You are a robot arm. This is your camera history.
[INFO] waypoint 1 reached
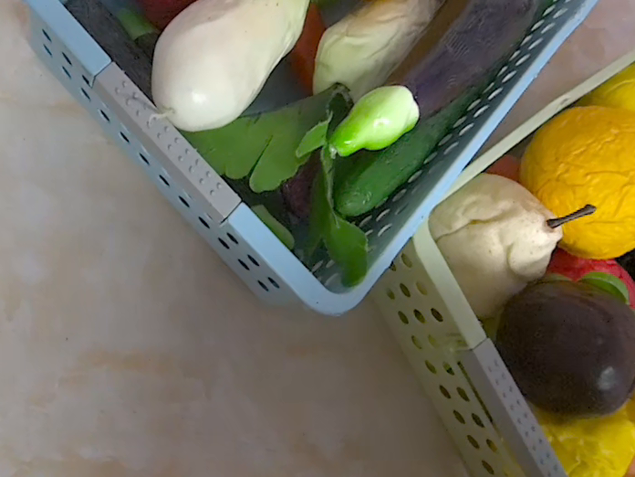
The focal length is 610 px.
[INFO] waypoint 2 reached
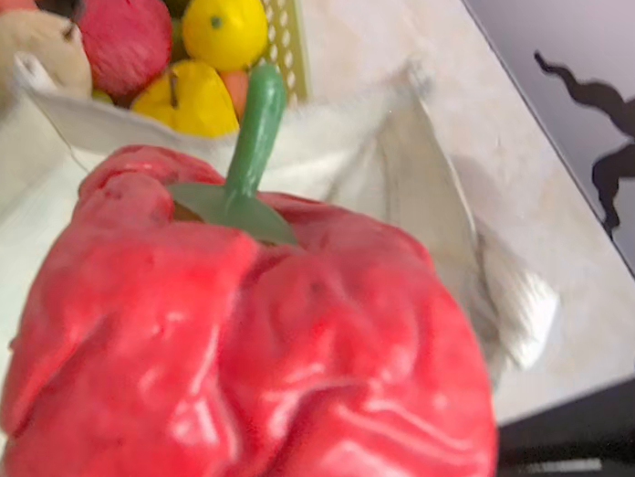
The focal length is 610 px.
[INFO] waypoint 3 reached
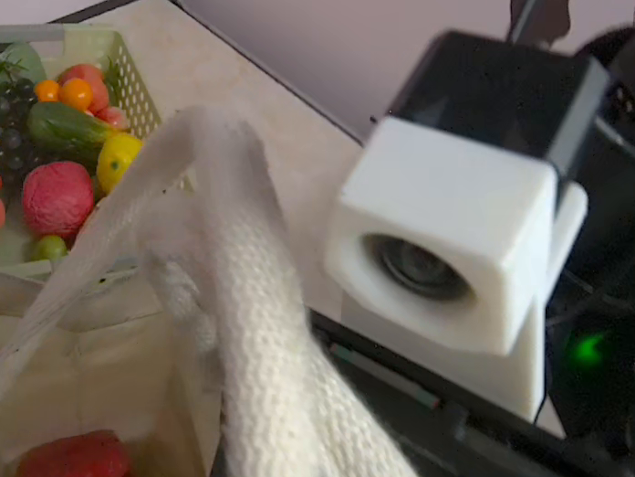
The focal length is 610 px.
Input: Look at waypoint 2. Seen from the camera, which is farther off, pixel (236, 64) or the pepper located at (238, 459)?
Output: pixel (236, 64)
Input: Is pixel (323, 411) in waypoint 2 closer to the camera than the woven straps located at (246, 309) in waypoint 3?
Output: yes
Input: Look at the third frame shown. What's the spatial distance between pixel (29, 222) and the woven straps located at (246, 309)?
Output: about 0.467 meters
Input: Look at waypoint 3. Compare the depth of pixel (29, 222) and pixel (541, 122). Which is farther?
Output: pixel (29, 222)
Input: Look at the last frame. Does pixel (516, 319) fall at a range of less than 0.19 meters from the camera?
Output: yes
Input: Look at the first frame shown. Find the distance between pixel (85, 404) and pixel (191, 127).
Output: about 0.141 meters
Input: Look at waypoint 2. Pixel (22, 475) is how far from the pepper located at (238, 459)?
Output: about 0.022 meters
